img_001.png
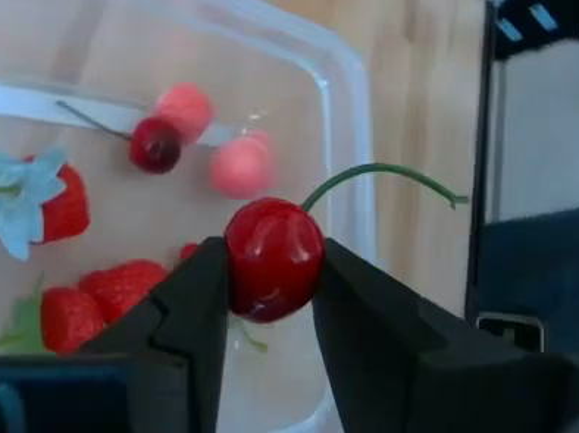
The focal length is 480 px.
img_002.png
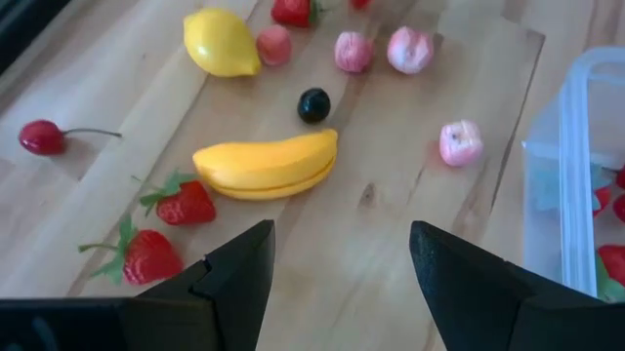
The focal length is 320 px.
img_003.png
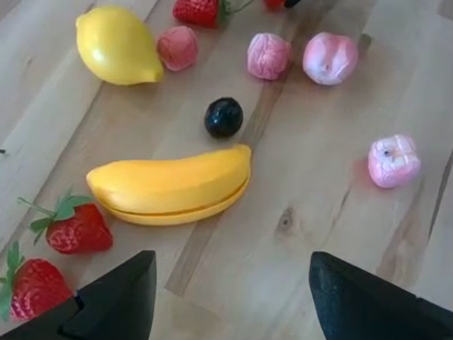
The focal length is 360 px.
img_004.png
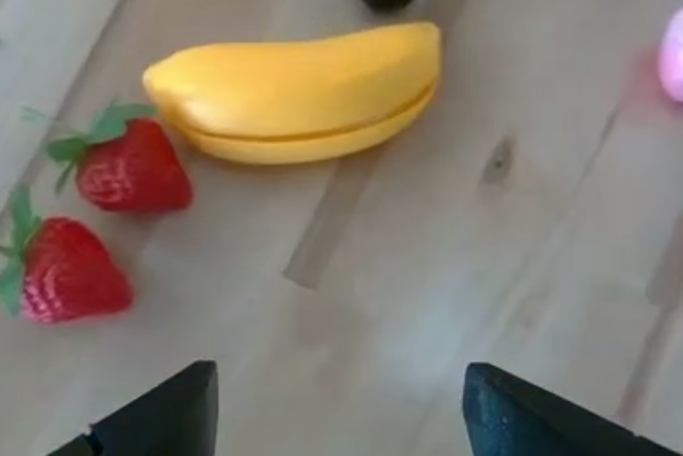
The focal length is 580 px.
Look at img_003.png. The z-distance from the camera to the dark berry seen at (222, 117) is 21.5 cm.
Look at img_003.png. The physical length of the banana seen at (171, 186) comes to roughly 8.6 cm.
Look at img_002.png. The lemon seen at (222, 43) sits 20.8 cm from the camera.
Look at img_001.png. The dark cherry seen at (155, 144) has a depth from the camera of 19.7 cm.
